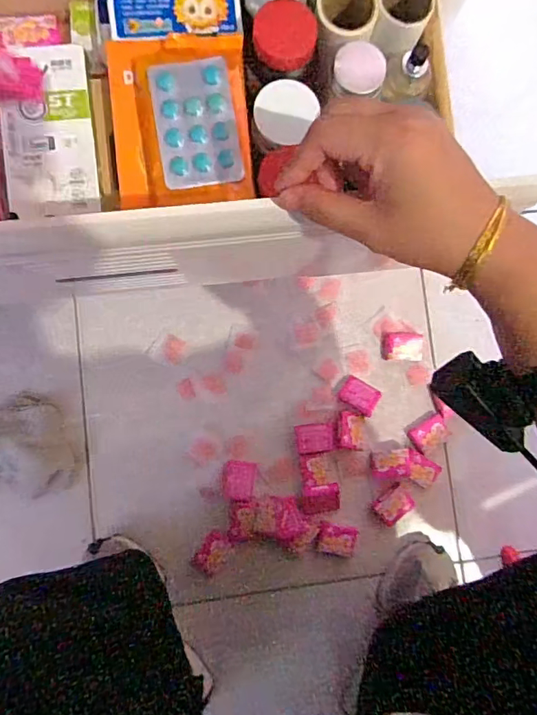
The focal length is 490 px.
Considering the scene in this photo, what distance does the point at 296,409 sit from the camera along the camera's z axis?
2.286ft

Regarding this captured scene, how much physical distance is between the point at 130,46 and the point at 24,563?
24.57 inches

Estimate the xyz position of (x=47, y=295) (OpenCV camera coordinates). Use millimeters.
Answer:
(-307, -86, 693)

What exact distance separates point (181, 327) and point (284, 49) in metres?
0.41

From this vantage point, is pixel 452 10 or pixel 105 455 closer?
pixel 452 10

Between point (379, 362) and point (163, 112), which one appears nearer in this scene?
point (163, 112)

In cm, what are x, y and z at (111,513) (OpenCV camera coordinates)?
(-21.6, 21.5, 68.4)

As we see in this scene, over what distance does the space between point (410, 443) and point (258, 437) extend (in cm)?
21.7

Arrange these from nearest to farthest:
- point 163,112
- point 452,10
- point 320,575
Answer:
point 163,112, point 452,10, point 320,575

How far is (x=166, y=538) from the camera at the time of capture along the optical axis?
0.69 metres

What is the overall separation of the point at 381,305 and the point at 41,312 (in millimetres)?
484

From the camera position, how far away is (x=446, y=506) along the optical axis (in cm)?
70.1

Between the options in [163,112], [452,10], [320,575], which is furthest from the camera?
[320,575]

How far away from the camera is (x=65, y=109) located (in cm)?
36.5

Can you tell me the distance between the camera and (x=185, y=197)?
1.168 feet

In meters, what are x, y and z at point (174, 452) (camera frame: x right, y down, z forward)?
(-0.131, 0.135, 0.694)

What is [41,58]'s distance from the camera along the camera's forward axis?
36.4 centimetres

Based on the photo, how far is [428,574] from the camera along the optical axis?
0.66 meters

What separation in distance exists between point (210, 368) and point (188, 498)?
18.4cm

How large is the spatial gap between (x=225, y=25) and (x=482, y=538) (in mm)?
732

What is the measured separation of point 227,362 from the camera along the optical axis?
2.294ft

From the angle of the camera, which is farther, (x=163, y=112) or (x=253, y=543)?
(x=253, y=543)

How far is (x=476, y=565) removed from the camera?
743 mm
